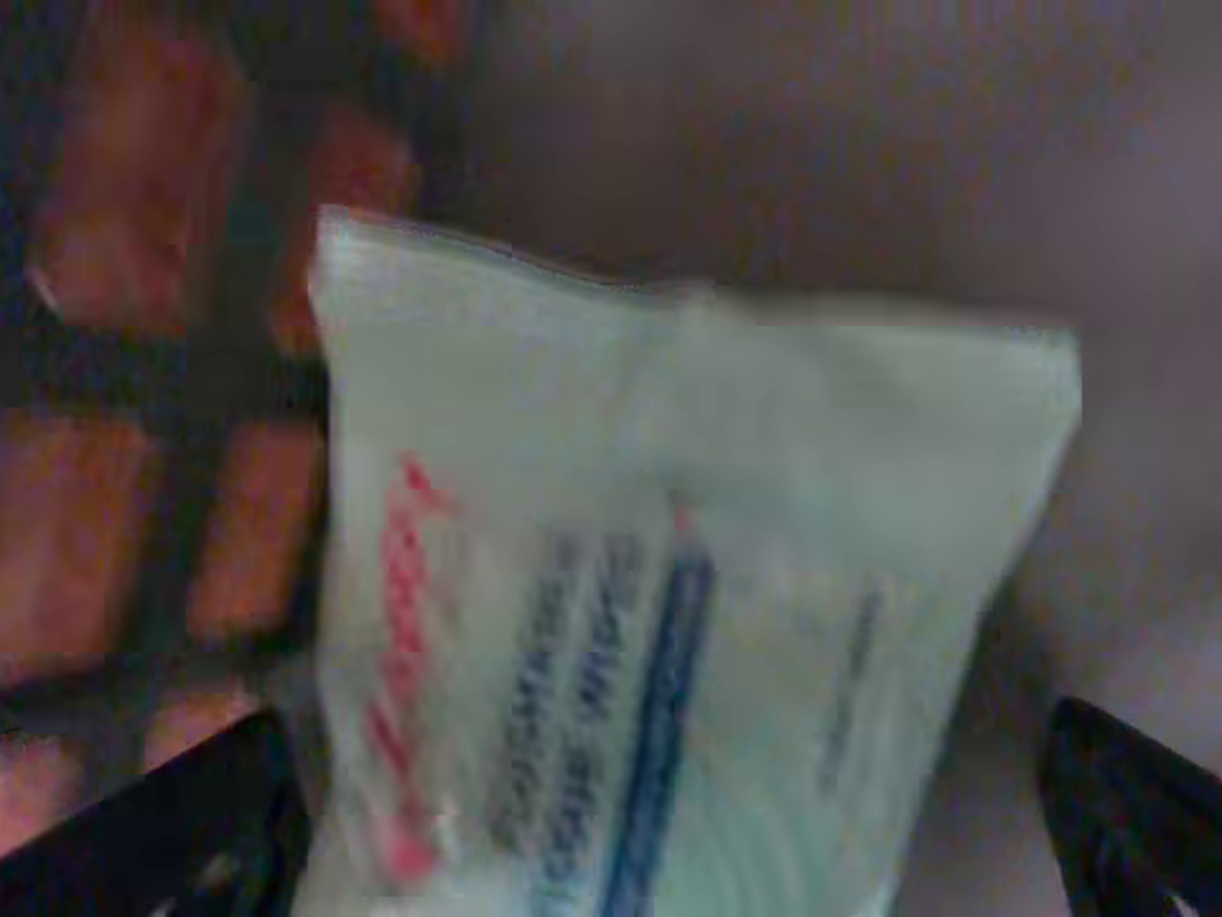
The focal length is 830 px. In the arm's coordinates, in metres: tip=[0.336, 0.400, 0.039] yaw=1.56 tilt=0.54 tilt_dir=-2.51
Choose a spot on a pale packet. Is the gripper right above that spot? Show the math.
Pale packet: at (675, 587)
Where the gripper would land: (668, 753)
Offset right in the picture ~ 0.005 m
Offset up in the picture ~ 0.021 m
Picture right, in the arm's axes = (cos(yaw), sin(yaw)) = (cos(1.56), sin(1.56)) = (0.011, 1.000)
Picture up, in the arm's axes = (-sin(yaw), cos(yaw)) = (-1.000, 0.011)
Move = offset right * picture right + offset up * picture up = 0.005 * (0.011, 1.000) + 0.021 * (-1.000, 0.011) = (-0.021, 0.005) m
New position = tip + move = (0.336, 0.400) + (-0.021, 0.005) = (0.315, 0.405) m
Distance to move = sqrt((-0.021)**2 + 0.005**2) = 0.022 m
Lined up (within 0.02 m)? 0.022 >= 0.02, so no
